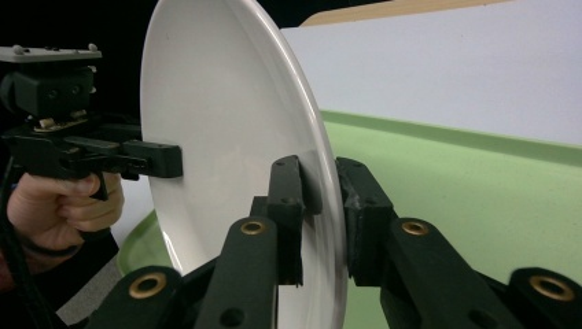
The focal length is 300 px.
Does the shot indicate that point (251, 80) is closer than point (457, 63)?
Yes

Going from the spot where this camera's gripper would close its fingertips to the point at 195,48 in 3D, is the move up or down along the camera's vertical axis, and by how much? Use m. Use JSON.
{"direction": "up", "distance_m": 0.066}

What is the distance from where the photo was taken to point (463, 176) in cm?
21.6

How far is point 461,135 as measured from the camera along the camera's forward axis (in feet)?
0.756

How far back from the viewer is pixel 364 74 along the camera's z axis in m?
0.375

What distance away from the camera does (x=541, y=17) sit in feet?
0.985

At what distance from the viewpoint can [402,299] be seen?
0.208 feet

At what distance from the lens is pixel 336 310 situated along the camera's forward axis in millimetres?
80

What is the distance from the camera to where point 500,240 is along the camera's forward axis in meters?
0.177

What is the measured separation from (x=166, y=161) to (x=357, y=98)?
0.231m

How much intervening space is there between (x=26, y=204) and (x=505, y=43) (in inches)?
17.68

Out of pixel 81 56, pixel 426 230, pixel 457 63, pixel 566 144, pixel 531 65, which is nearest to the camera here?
pixel 426 230

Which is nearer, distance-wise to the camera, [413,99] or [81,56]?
[81,56]

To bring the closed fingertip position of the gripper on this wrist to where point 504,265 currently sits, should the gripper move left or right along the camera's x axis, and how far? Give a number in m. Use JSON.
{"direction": "right", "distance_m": 0.112}

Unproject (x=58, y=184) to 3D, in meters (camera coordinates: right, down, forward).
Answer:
(-0.165, 0.014, 0.211)

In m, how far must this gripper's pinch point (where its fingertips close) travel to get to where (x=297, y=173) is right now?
0.025

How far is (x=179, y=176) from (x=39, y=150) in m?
0.091

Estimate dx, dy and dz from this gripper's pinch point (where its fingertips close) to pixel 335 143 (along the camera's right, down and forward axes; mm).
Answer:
(37, -28, 192)

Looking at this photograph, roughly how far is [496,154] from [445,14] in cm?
26.0

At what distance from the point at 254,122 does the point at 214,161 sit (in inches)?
2.28

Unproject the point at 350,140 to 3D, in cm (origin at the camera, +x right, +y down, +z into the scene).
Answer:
(6.0, -2.3, 29.7)

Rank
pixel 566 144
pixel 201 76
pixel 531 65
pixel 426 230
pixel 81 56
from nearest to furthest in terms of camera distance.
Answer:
pixel 426 230, pixel 201 76, pixel 566 144, pixel 81 56, pixel 531 65

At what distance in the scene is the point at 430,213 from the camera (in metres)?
0.208

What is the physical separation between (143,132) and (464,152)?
0.244 meters

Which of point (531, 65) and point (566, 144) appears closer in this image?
point (566, 144)

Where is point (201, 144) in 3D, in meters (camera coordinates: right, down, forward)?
(-0.057, -0.012, 0.190)

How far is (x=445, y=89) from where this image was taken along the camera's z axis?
29.1 cm
